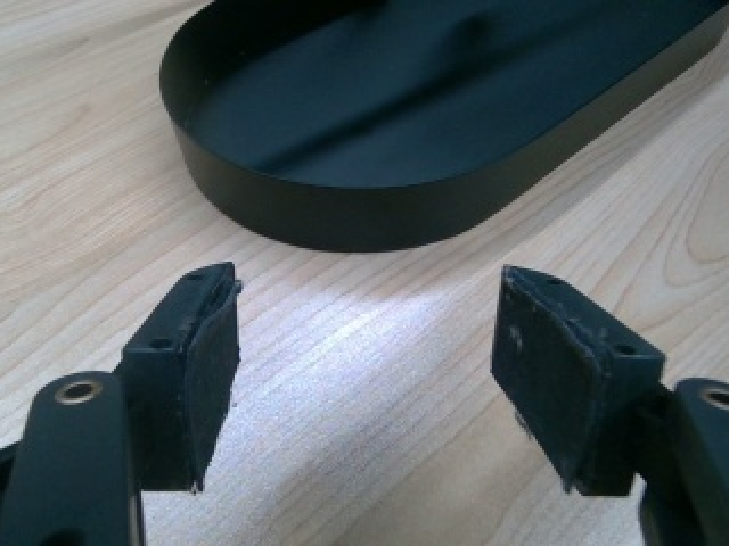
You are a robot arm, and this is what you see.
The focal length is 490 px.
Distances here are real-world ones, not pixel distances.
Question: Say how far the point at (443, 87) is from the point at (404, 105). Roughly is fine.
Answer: About 2 cm.

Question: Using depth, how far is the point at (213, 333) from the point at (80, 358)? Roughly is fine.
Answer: About 9 cm.

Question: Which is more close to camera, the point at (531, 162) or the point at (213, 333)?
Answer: The point at (213, 333).

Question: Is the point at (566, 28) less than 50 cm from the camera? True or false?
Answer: True.

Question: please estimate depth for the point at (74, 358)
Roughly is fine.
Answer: About 14 cm.

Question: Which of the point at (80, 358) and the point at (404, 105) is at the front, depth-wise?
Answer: The point at (80, 358).

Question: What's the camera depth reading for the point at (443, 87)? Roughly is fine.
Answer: About 22 cm.

